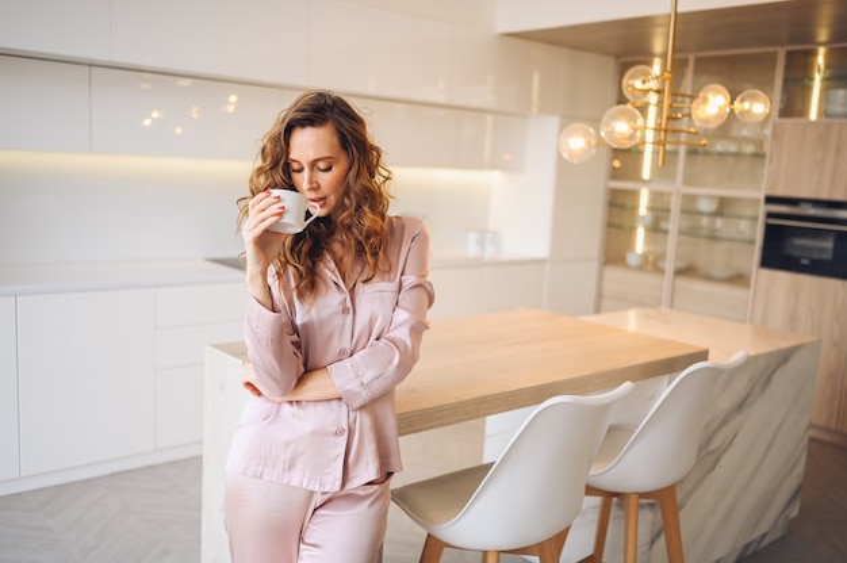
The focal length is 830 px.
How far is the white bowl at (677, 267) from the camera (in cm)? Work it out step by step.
Endpoints: (656, 265), (689, 266)
Physical span ≈ 21.2 cm
Span in pixels = √((689 - 656)² + (266 - 265)²) = 33 px
Distance = focal length × physical span / span in pixels = 830 × 21.2 / 33 = 533.2 cm
